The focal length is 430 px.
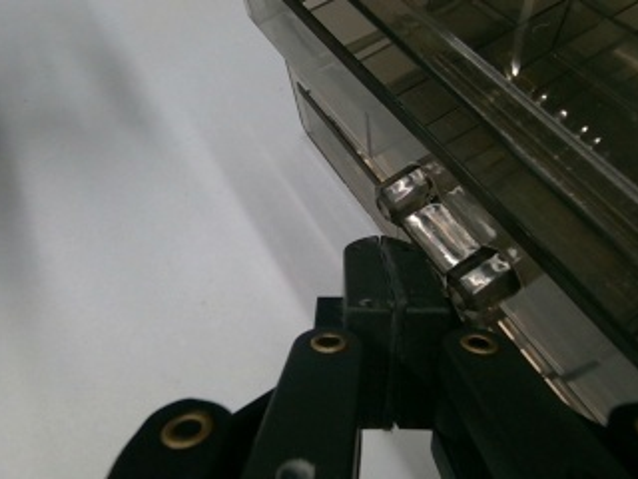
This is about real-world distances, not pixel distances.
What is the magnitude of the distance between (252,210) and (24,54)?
212 mm

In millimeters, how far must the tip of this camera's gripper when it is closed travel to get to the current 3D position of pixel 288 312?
78

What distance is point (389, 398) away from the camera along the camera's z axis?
3.02 inches

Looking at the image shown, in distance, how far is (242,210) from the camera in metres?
0.209

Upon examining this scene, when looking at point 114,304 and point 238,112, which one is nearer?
point 114,304

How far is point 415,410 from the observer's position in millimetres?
76

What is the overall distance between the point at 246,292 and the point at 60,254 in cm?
9.9

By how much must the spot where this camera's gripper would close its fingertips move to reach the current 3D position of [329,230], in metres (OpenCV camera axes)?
(-0.008, -0.011, 0.084)

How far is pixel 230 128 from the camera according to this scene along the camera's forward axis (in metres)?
0.234

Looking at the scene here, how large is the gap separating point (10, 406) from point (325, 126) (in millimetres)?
175

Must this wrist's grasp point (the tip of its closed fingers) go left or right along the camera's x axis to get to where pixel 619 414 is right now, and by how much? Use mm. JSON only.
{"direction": "right", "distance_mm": 27}

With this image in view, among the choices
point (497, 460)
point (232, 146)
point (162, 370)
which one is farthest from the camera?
point (232, 146)

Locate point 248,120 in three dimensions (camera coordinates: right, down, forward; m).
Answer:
(-0.038, -0.064, 0.235)

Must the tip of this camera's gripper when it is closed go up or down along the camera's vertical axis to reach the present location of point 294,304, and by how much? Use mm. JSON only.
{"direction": "down", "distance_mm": 21}

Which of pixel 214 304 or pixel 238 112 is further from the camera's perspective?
pixel 238 112

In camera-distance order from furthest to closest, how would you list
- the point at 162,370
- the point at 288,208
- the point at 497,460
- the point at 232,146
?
the point at 232,146 > the point at 288,208 > the point at 162,370 > the point at 497,460

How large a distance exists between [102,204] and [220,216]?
6.5cm

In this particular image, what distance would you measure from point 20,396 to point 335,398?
185 mm

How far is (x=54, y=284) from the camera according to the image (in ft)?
0.681

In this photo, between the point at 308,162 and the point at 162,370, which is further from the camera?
the point at 308,162

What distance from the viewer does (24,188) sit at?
0.238m

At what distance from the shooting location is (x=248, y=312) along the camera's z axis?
18.5 centimetres

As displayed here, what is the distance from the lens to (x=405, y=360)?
7.5 centimetres

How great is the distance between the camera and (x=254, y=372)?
0.568ft

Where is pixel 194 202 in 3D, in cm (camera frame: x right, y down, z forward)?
(-6.1, -1.8, 21.6)

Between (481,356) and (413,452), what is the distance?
0.103 metres

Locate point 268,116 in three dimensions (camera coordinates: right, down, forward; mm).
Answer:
(-27, -66, 233)
